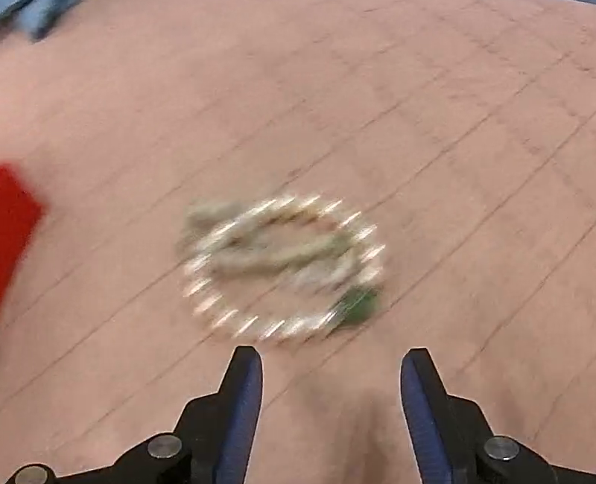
more remote of the spot at (5, 345) and the spot at (316, 38): The spot at (316, 38)
depth at the spot at (251, 414): 10.4 centimetres
more distant of the spot at (431, 377) / the spot at (270, 176): The spot at (270, 176)
d(the spot at (251, 414), the spot at (431, 377)): 4.4 centimetres
distant one of the spot at (535, 345), the spot at (74, 381): The spot at (74, 381)
